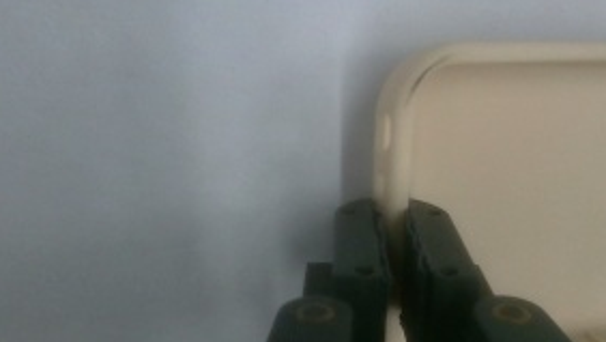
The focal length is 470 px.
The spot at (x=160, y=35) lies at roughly 4.1 inches from the camera.
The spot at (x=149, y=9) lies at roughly 4.1 inches from the camera.
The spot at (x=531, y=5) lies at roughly 4.5 inches from the camera.
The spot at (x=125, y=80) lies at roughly 4.1 inches from the camera.
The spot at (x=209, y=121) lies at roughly 4.3 inches from the camera.
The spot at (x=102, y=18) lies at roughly 4.0 inches from the camera.
